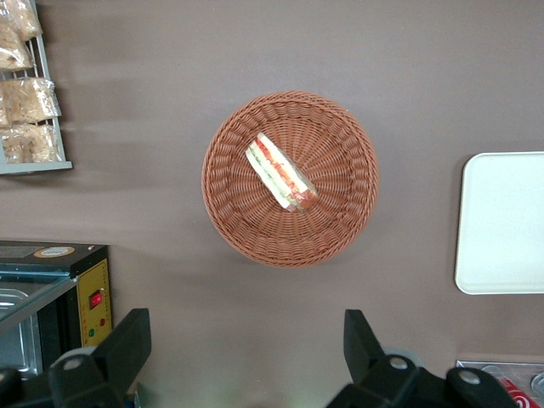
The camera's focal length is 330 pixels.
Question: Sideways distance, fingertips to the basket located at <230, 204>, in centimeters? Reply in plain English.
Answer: Something like 6.4 cm left.

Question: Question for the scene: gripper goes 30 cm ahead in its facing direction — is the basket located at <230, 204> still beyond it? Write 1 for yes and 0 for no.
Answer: 1

